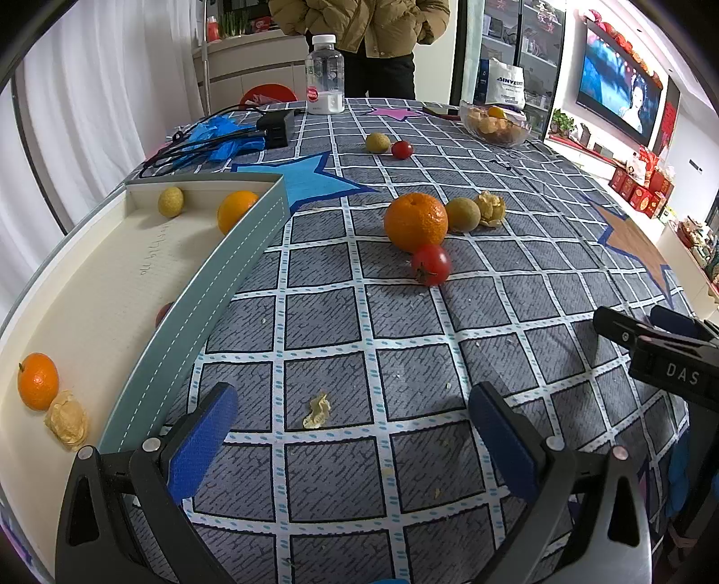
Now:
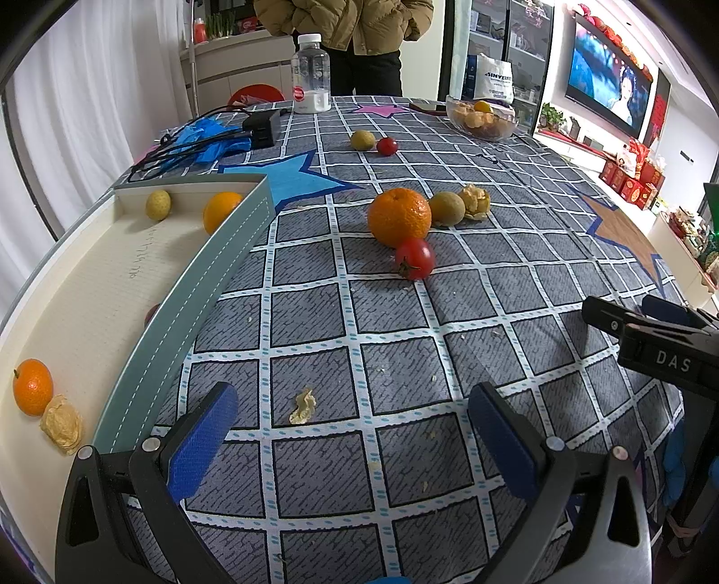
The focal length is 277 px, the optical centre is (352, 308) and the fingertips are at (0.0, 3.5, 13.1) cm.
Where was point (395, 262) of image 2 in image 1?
[412, 267]
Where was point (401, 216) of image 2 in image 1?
[418, 222]
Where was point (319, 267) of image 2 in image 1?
[335, 270]
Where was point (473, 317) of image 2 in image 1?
[488, 324]
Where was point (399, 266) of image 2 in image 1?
[416, 272]
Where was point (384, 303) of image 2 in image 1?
[400, 308]
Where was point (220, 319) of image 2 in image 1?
[233, 320]
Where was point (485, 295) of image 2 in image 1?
[499, 303]
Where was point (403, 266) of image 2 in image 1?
[420, 271]
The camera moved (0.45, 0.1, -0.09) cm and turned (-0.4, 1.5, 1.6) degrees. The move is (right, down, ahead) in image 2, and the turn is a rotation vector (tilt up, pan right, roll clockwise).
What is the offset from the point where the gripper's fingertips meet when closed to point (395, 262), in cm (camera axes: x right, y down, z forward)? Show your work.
In image 1: (412, 267)
Lens distortion: small
With the camera's turn undone = (412, 267) rotated by (0.4, -1.5, -1.6) degrees = (403, 264)
Disparity in x = 403 − 395 = 8 px, too small to triangulate
Depth by eye ≈ 15.2 cm
Right of the camera = (x − centre x) × depth ÷ focal length = (395 − 352) × 15.2 ÷ 277 = 2.4 cm
Down from the camera = (y − centre y) × depth ÷ focal length = (262 − 308) × 15.2 ÷ 277 = -2.5 cm
Offset = (right, down, depth) − fingertips = (2.4, -2.5, 15.2) − (0.0, 3.5, 13.1) = (2.4, -6.0, 2.1) cm
If I closed now, would that point be between the fingertips? no
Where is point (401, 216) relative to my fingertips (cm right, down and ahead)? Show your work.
In image 1: (418, 222)
Lens distortion: small
With the camera's turn undone = (418, 222) rotated by (0.4, -1.5, -1.6) degrees = (408, 219)
Disparity in x = 408 − 401 = 7 px, too small to triangulate
Depth by eye ≈ 14.9 cm
Right of the camera ≈ 2.7 cm
Down from the camera ≈ -5.2 cm
Offset = (right, down, depth) − fingertips = (2.7, -5.2, 14.9) − (0.0, 3.5, 13.1) = (2.7, -8.7, 1.8) cm
If I closed now, would that point be between the fingertips? no
